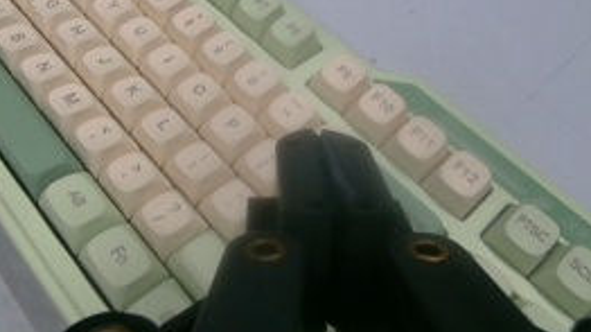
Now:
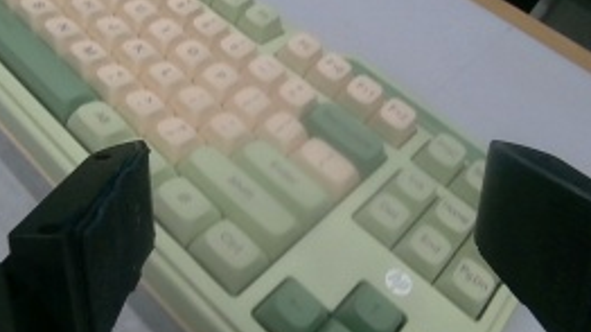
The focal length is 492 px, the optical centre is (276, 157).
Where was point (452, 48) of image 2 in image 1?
[549, 36]
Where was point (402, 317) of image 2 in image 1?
out of view
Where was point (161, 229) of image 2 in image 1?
out of view
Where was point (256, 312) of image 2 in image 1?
out of view
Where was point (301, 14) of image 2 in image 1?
[353, 3]
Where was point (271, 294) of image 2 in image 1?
out of view
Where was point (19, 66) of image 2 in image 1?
out of view
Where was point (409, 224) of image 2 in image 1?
out of view
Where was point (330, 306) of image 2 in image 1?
out of view
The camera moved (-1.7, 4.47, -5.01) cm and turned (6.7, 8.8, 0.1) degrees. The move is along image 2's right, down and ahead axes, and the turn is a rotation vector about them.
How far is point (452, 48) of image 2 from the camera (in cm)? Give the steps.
Match in image 1: (549, 36)
Lens distortion: small
Without the rotation = (549, 36) rotated by (-6.7, -8.8, -0.1) degrees = (453, 101)
Disparity in y = 101 - 48 = 53 px
Pixels from centre = 101 - 157 = -56 px
Depth = (focal length × move down - pixels from centre × move ahead) / disparity = (492 × 4.47 - (-56) × (-5.01)) / 53 = (2199.24 - 280.56) / 53 = 1918.68 / 53 = 36.2 cm
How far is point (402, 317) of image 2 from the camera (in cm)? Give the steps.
Match in image 1: out of view, so can't triangulate
Depth ≈ 16.7 cm
